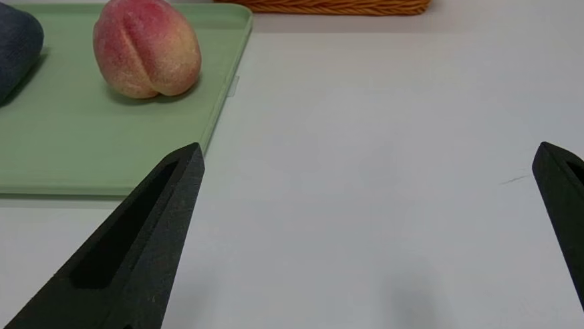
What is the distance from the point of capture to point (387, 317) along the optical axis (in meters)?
0.20

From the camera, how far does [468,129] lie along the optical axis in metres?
0.30

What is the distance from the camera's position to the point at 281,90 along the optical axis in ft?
1.15

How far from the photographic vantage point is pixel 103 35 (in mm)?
306

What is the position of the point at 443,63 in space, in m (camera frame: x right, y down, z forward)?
(0.133, -0.089, 0.372)

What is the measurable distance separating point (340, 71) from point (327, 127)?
0.268 ft

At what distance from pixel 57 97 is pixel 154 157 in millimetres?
120

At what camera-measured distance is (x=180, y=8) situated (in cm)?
45.8

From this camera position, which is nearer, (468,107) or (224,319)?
(224,319)

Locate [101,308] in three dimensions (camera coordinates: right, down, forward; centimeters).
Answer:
(-2.9, 2.2, 6.9)

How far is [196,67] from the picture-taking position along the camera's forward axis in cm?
33.4

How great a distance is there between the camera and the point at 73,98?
352 mm

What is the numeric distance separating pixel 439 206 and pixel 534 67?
0.20 m

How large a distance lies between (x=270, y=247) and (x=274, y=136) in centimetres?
9.6

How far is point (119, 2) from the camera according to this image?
306 millimetres

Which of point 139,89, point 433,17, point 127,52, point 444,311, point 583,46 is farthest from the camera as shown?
point 433,17

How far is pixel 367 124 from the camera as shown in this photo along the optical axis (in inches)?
12.23

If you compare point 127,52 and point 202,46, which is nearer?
point 127,52

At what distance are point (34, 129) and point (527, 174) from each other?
33.8cm

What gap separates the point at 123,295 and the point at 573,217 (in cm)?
9.2

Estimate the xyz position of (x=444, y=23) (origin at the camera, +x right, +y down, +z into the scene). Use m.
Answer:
(0.156, -0.144, 0.432)

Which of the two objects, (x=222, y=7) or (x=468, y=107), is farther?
(x=222, y=7)

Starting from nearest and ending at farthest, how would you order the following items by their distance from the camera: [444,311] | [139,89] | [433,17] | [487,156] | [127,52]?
[444,311], [487,156], [127,52], [139,89], [433,17]
